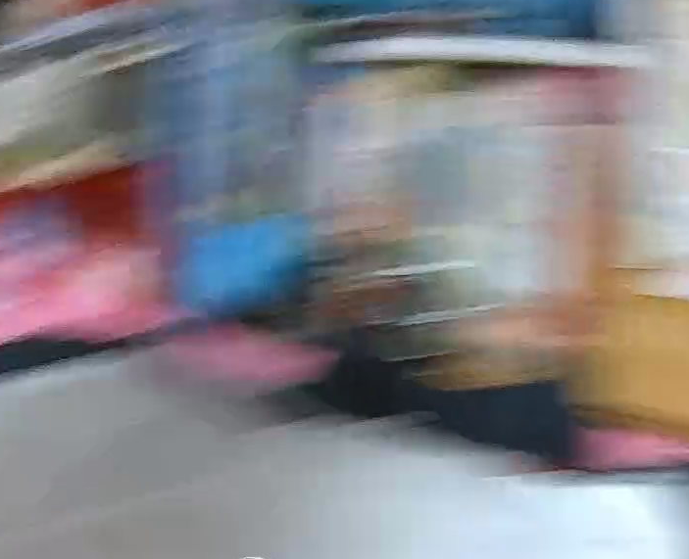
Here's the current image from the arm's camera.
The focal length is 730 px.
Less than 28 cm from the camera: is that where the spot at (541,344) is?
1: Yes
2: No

2

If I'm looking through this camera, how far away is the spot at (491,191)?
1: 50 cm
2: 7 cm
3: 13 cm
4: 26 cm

1

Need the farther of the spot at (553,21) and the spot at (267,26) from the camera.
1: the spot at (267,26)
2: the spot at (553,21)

1

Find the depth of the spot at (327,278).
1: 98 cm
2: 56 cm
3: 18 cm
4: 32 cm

2

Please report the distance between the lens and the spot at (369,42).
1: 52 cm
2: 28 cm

1

